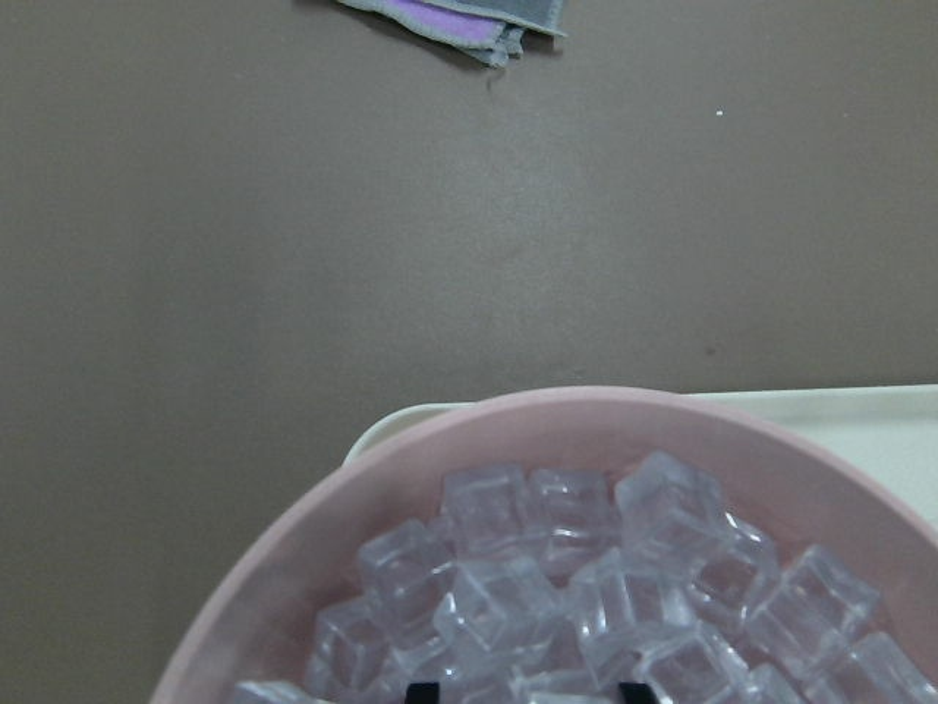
Operator: Depth of the ice at [822, 605] from the viewer? [centimetres] Tell me briefly.
Robot: 16.9 cm from the camera.
Operator: Please, the length of the ice at [822, 605]? [centimetres] Tell me briefly.
Robot: around 2.9 cm
